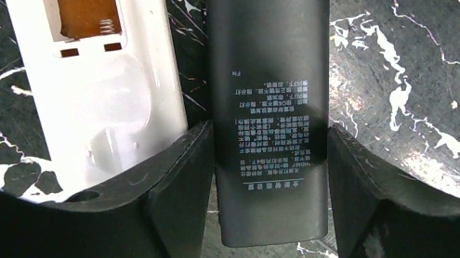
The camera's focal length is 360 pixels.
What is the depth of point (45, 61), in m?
0.118
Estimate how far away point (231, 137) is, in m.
0.137
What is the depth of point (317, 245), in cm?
17.5
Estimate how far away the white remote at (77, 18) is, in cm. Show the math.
Real span ≈ 4.8 cm
Opposite edges: (14, 30), (165, 3)
Span in the image = √((165 - 14)² + (30 - 3)²) = 153 px
Distance from the camera = focal length · real span / span in the image = 360 · 4.8 / 153 = 11.3 cm
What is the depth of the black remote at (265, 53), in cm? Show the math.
Real span ≈ 4.4 cm
Opposite edges: (210, 53), (328, 53)
Span in the image = 328 - 210 = 118 px
Distance from the camera = focal length · real span / span in the image = 360 · 4.4 / 118 = 13.4 cm
